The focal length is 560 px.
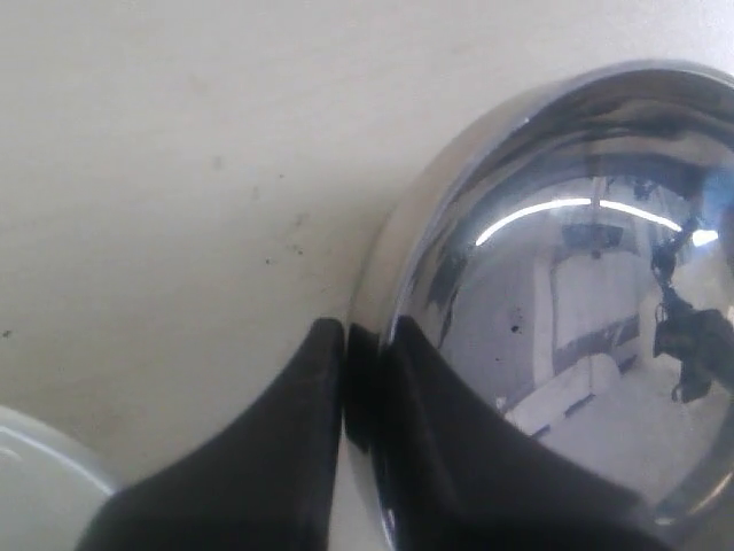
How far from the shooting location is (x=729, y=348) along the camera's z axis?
17.2 centimetres

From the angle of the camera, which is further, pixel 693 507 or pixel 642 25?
pixel 642 25

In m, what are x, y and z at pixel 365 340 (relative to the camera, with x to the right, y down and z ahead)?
(0.000, 0.018, 0.115)

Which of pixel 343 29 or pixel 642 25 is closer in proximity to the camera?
pixel 343 29

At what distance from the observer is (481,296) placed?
151 millimetres

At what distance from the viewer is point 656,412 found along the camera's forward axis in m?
0.17

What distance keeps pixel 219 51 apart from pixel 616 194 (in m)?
0.12

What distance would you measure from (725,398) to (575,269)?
0.216 ft

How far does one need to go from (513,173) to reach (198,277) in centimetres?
8.9

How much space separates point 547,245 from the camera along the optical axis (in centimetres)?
15.5

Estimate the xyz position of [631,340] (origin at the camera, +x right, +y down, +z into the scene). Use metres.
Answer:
(0.077, 0.026, 0.164)

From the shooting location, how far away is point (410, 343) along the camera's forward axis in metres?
0.11

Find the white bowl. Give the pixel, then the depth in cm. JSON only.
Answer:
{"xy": [47, 482], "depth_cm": 13.6}

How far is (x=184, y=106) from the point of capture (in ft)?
0.50

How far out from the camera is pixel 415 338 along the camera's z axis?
111mm

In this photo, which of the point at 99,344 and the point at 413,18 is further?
the point at 413,18

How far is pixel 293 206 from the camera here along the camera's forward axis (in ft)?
0.54

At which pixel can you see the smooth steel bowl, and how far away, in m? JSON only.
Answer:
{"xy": [574, 333], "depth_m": 0.158}

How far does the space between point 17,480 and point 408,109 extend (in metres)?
0.14
